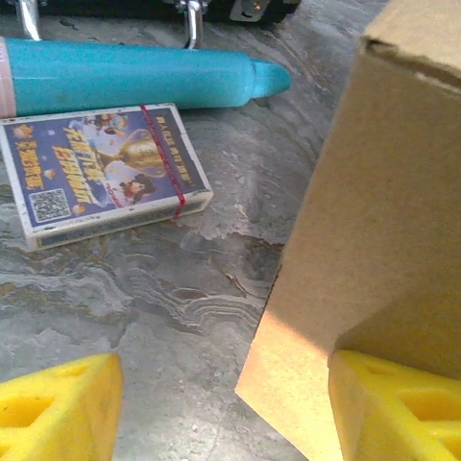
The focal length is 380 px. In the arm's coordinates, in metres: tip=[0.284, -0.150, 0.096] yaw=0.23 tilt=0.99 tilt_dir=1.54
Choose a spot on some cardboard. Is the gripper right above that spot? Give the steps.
Cardboard: at (400, 263)
Going straight down, the gripper lands at: (155, 397)
Offset right in the image ≈ 0.016 m
Offset up in the image ≈ 0.014 m
Image right, in the arm's axes = (cos(yaw), sin(yaw)) = (cos(0.23), sin(0.23)) = (0.974, 0.228)
Image up, in the arm's axes = (-sin(yaw), cos(yaw)) = (-0.228, 0.974)
Move = offset right × image right + offset up × image up = 0.016 × (0.974, 0.228) + 0.014 × (-0.228, 0.974) = (0.012, 0.017) m
Target = tip + move = (0.284, -0.150) + (0.012, 0.017) = (0.296, -0.133) m
Distance to move = √(0.012² + 0.017²) = 0.021 m
Lined up (within 0.02 m)? 0.021 ≥ 0.02, so no
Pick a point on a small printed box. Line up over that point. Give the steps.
Small printed box: at (93, 173)
Going straight down, the gripper lands at: (155, 397)
Offset right in the image ≈ -0.041 m
Offset up in the image ≈ 0.092 m
Image right, in the arm's axes = (cos(yaw), sin(yaw)) = (cos(0.23), sin(0.23)) = (0.974, 0.228)
Image up, in the arm's axes = (-sin(yaw), cos(yaw)) = (-0.228, 0.974)
Move = offset right × image right + offset up × image up = -0.041 × (0.974, 0.228) + 0.092 × (-0.228, 0.974) = (-0.061, 0.080) m
Target = tip + move = (0.284, -0.150) + (-0.061, 0.080) = (0.223, -0.070) m
Distance to move = √((-0.061)² + 0.080²) = 0.101 m
Lined up before the move (within 0.02 m)? 0.101 ≥ 0.02, so no
